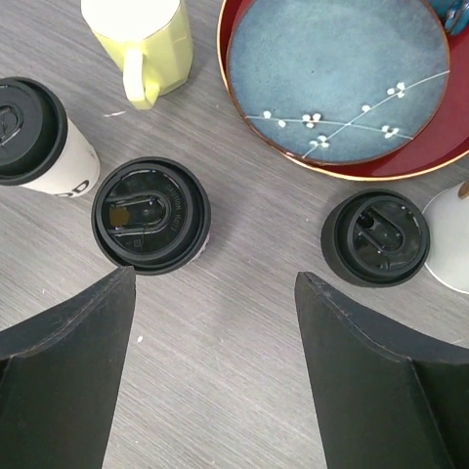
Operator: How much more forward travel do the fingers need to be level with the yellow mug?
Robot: 23.1 cm
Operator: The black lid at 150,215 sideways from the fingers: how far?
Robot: 4.7 cm to the left
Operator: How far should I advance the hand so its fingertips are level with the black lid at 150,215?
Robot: 10.2 cm
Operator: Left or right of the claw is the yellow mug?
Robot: left
